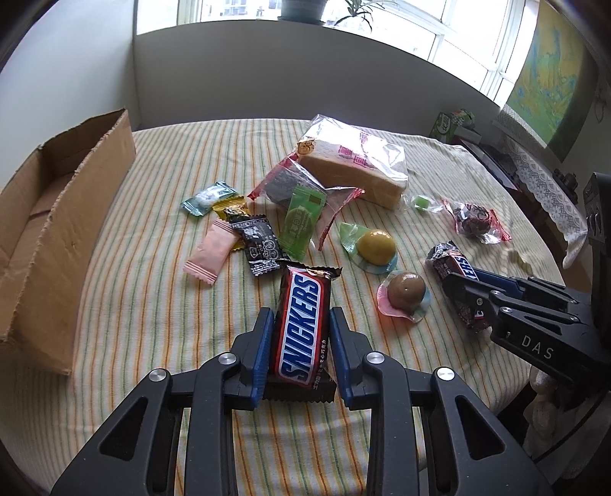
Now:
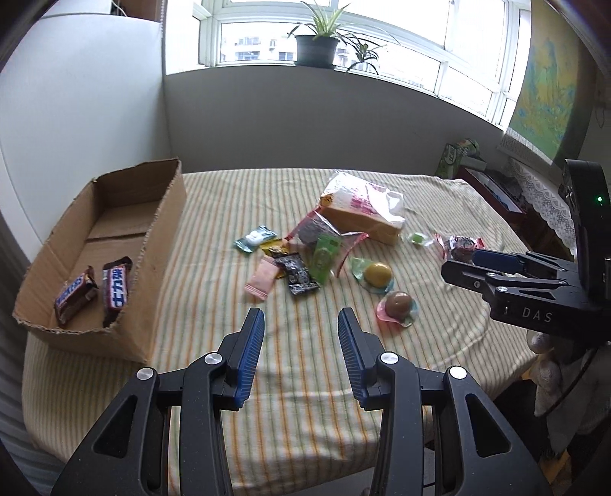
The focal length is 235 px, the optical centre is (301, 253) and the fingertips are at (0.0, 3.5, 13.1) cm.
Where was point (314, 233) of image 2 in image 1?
[287, 187]
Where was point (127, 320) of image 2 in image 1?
[23, 322]
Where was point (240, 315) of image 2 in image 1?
[178, 308]
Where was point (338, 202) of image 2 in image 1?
[322, 151]
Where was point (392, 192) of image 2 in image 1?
[390, 145]
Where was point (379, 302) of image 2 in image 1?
[379, 287]
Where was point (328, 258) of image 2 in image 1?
[307, 221]
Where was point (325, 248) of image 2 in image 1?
[302, 207]
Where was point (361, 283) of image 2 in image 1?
[353, 259]
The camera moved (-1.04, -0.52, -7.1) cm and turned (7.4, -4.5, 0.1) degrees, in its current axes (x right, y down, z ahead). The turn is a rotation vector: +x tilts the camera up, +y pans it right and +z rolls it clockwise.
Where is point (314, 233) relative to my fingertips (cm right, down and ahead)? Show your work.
Same point in image 1: (287, 187)
Lens distortion: too large to triangulate
Estimated depth: about 23.6 cm
Right of the camera = (x - centre x) * depth / focal length = (314 - 301) * 23.6 / 235 = 1.3 cm
Down from the camera = (y - centre y) * depth / focal length = (233 - 253) * 23.6 / 235 = -2.0 cm
From the fingertips = (right, down, depth) - fingertips = (1.3, -2.0, 23.6) - (0.0, 3.5, 13.1) = (1.3, -5.5, 10.5) cm
Would closing now pinch that exact spot? no
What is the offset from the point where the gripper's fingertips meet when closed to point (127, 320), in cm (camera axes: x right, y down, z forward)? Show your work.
Same point in image 1: (23, 322)
Lens distortion: too large to triangulate
Estimated depth: about 12.1 cm
Right of the camera: about -11.6 cm
Down from the camera: about 4.5 cm
From the fingertips = (right, down, depth) - fingertips = (-11.6, 4.5, 12.1) - (0.0, 3.5, 13.1) = (-11.6, 1.0, -1.0) cm
Would closing now pinch that exact spot? no
